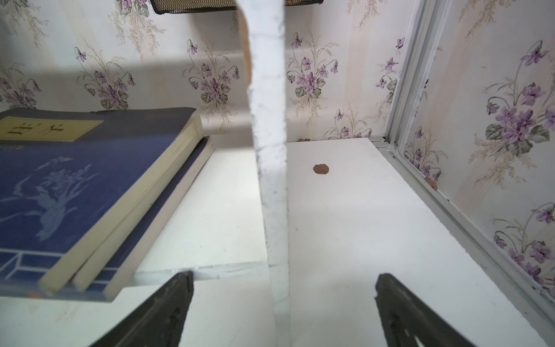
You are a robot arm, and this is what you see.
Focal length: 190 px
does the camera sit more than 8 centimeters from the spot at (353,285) Yes.
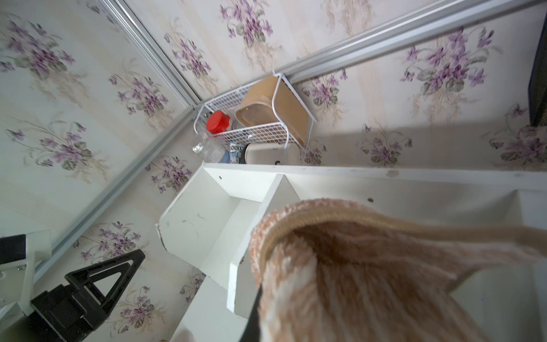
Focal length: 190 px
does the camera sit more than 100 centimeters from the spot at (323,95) No.
